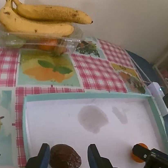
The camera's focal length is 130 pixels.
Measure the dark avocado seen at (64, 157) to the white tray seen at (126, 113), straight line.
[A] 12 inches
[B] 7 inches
[B] 7 inches

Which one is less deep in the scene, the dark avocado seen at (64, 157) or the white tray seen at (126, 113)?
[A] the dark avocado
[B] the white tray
[A] the dark avocado

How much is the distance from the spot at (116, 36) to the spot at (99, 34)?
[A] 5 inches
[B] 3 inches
[B] 3 inches

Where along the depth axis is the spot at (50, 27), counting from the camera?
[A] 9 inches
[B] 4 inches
[A] 9 inches

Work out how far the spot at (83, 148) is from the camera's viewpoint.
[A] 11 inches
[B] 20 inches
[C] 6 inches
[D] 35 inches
[C] 6 inches

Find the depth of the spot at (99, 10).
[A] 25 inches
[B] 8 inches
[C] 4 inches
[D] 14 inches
[D] 14 inches

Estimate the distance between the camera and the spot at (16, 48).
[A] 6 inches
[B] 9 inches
[B] 9 inches

